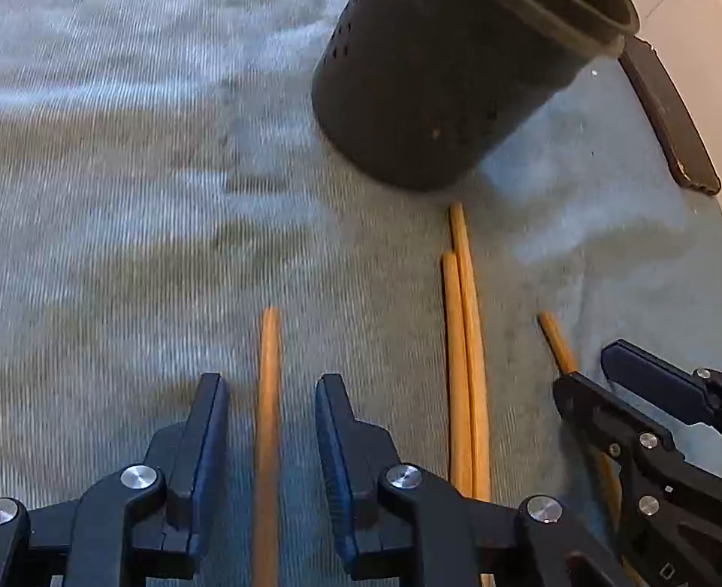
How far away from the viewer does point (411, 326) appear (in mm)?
156

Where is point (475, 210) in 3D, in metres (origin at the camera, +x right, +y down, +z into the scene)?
(0.048, -0.033, 0.184)

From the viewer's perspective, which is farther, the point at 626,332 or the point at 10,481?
the point at 626,332

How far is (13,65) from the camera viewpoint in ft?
0.413

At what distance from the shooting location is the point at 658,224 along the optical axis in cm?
24.6

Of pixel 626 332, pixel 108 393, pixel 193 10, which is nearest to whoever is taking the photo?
pixel 108 393

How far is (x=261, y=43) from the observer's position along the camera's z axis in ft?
0.560

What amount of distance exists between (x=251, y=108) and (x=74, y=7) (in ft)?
0.326

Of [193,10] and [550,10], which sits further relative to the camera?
[193,10]

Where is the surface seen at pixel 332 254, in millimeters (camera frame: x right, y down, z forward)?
(-9, -13, 152)

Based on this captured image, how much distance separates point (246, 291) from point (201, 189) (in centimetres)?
3.8

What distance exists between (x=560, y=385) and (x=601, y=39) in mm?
123

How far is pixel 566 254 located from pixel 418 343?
9.3cm

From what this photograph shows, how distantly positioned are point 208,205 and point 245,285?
0.096ft

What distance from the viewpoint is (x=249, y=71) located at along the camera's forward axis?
0.164 meters

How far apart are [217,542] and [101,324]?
0.071 m

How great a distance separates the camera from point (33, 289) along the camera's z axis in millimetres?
111

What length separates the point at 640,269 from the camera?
0.726ft

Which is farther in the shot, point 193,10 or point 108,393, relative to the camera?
point 193,10

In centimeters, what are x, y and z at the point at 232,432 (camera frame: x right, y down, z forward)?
(-3.5, 4.0, 12.4)

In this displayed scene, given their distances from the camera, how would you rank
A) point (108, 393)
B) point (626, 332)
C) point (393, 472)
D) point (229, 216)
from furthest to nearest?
point (626, 332) → point (229, 216) → point (108, 393) → point (393, 472)

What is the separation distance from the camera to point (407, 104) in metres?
0.133

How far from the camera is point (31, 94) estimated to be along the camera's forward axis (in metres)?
0.126
